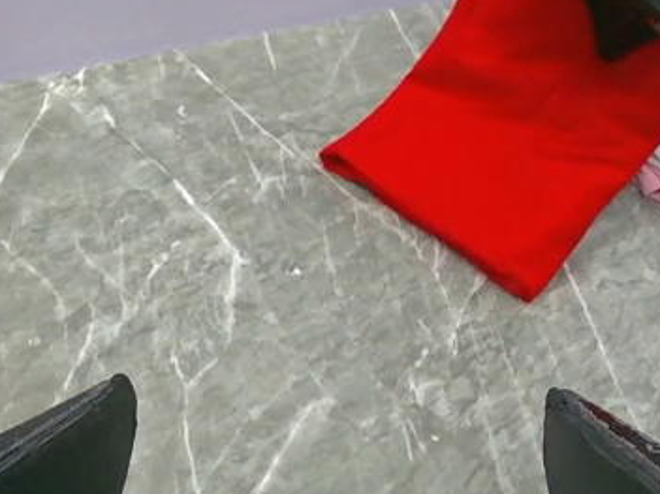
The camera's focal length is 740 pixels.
The depth of the surface at (251, 363) is 0.470 m.
The depth of the surface at (12, 207) is 0.542 m.
The depth of the surface at (395, 209) is 0.586 m.
The depth of the surface at (478, 207) is 0.570 m.
The depth of the surface at (448, 339) is 0.502 m.
The depth of the surface at (563, 286) is 0.551 m.
The surface at (251, 363) lies at a distance from the surface at (563, 286) of about 0.246 m.
The camera depth at the surface at (158, 389) is 0.450 m.
